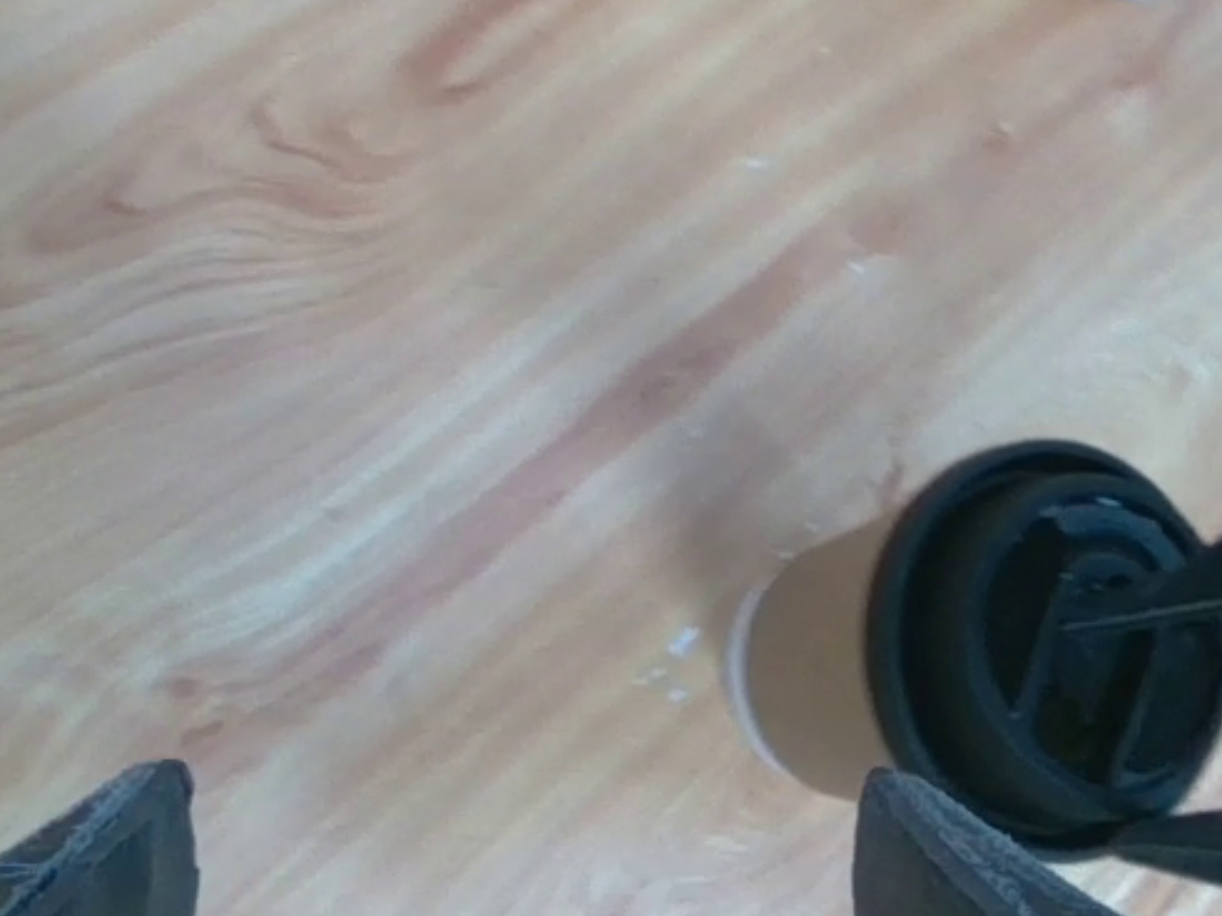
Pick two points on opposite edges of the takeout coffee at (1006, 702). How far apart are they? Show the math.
True span: about 7.9 cm
Endpoints: (900, 509), (1089, 852)
Apparent span = sqrt((1089 - 900)^2 + (852 - 509)^2) = 392 px
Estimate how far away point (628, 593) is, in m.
0.404
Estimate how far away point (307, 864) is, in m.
0.368
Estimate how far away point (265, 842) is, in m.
0.364
